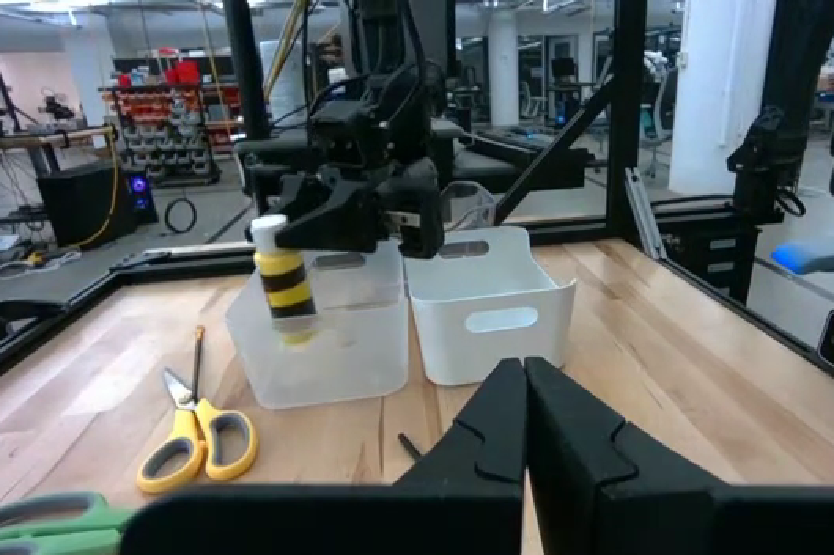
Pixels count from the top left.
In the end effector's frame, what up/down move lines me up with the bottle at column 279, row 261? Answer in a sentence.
You'd move 54 mm down.

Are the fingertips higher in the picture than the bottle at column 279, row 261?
No.

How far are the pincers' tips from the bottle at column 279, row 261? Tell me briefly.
Something like 311 mm.

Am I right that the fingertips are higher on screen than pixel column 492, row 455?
Yes.

